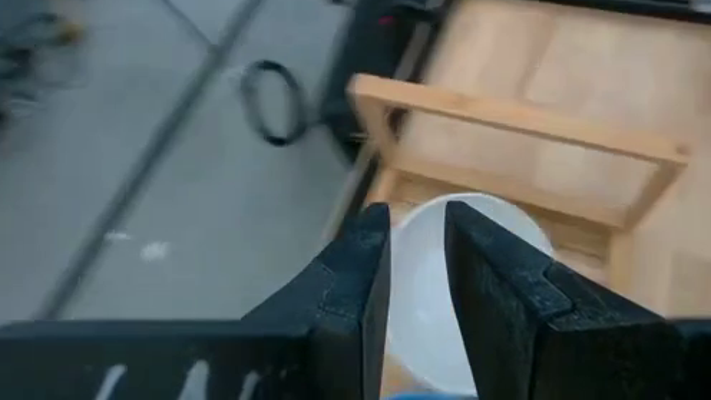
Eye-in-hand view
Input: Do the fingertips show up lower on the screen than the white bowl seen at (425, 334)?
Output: no
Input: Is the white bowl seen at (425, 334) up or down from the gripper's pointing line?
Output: down
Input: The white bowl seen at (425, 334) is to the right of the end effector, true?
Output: yes
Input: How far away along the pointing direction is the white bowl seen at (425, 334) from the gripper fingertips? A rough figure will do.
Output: 0.19 m
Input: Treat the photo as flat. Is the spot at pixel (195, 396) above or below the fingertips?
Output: below
